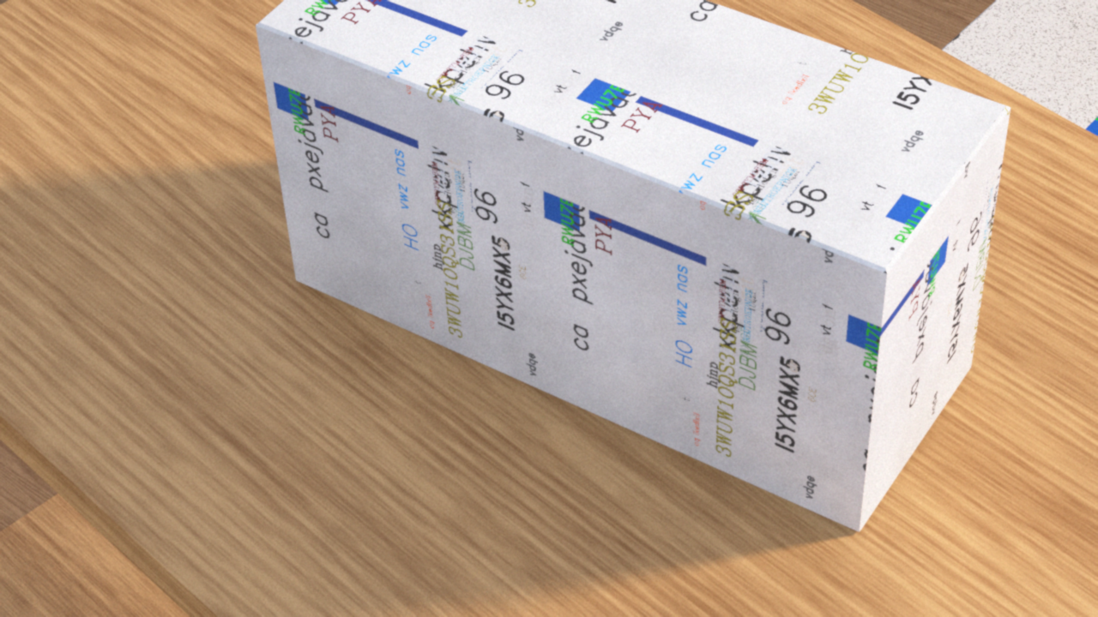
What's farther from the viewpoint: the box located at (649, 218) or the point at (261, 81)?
the point at (261, 81)

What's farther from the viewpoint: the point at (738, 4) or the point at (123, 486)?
the point at (738, 4)

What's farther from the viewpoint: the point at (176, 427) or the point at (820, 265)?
the point at (176, 427)

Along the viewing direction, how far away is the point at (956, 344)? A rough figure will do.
approx. 57 centimeters

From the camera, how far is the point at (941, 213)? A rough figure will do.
approx. 51 centimeters

